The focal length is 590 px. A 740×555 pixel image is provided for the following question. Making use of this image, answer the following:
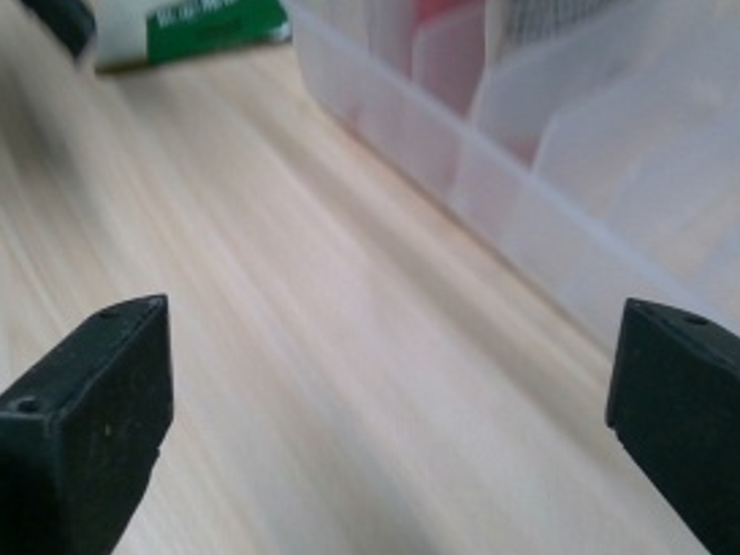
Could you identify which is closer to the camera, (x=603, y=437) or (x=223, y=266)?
(x=603, y=437)

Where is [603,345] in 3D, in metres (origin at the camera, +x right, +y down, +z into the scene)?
(0.073, 0.021, 0.190)

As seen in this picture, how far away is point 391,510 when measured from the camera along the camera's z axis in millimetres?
161

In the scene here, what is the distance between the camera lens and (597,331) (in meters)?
0.186

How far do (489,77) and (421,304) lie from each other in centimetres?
7.4

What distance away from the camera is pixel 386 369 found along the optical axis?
0.186 metres

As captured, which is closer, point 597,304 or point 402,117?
point 597,304

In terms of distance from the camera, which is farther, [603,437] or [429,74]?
[429,74]

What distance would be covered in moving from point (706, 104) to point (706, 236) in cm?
7.1

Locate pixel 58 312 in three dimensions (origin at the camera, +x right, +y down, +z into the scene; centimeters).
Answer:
(-11.0, 1.2, 20.0)

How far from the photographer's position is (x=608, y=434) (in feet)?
0.569

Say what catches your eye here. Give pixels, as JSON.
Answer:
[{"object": "bin wall", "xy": [573, 190]}]

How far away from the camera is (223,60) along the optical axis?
0.927ft

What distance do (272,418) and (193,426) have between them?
0.024 meters

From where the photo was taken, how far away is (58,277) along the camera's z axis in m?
0.209

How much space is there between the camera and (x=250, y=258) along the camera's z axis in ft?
0.696

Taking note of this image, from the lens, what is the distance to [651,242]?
212mm

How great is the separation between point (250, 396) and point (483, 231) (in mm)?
96
